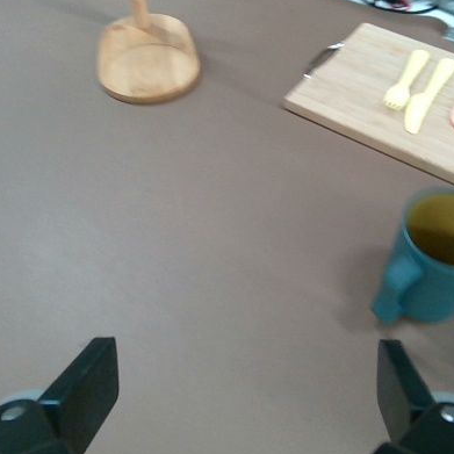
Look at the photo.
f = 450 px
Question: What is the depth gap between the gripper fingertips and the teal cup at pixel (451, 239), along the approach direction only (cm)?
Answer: 24.5

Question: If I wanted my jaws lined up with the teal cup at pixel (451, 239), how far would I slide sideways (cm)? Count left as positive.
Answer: -17.0

